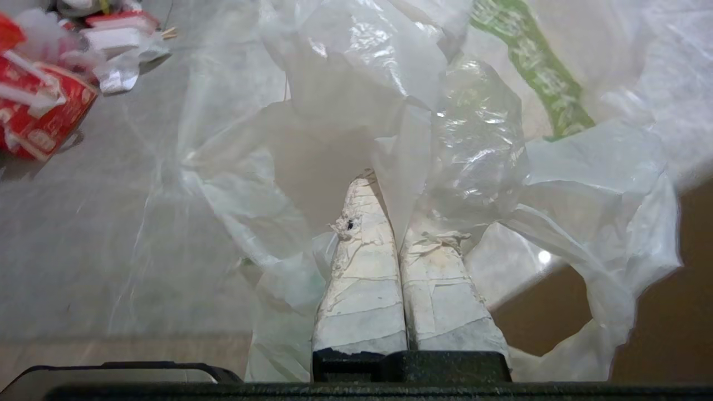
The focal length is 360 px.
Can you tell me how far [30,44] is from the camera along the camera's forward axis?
0.865m

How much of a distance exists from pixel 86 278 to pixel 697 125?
1458 mm

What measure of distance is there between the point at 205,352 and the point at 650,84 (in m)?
1.224

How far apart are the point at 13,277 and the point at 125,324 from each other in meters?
0.307

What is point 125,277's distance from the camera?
77.6 centimetres

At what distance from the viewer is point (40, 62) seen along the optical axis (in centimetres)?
89.0

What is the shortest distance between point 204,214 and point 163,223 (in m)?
0.098

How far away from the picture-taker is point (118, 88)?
1010 mm

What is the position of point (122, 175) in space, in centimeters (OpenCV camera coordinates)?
(-59.4, -6.7, 89.5)

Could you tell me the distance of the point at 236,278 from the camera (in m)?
0.757

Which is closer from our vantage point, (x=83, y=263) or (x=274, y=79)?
(x=83, y=263)

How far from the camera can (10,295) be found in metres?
0.773

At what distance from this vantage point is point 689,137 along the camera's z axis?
0.840 meters

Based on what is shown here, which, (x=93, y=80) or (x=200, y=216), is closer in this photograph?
(x=200, y=216)

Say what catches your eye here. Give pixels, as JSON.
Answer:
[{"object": "trash bag", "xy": [473, 150]}]

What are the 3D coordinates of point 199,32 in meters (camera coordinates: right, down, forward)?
(-0.498, -0.528, 1.109)

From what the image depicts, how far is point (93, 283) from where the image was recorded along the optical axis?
77.6 centimetres
